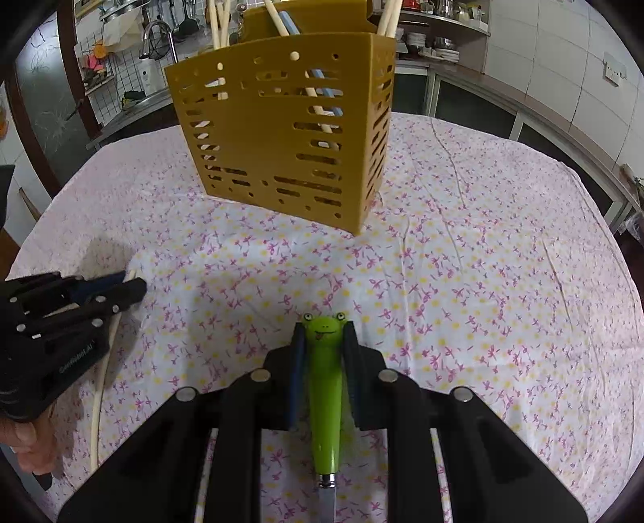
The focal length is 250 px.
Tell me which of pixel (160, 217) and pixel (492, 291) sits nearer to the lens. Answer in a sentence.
Looking at pixel (160, 217) and pixel (492, 291), the camera sits closer to pixel (492, 291).
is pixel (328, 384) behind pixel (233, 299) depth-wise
No.
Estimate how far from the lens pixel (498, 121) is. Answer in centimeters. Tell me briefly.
The distance between the lens and pixel (498, 121) is 70.1 centimetres.
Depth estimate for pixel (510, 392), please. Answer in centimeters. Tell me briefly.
Looking through the camera, pixel (510, 392) is about 9.9 centimetres away.
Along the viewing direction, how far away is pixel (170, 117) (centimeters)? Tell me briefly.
The picture puts pixel (170, 117) at a depth of 69.0 centimetres.
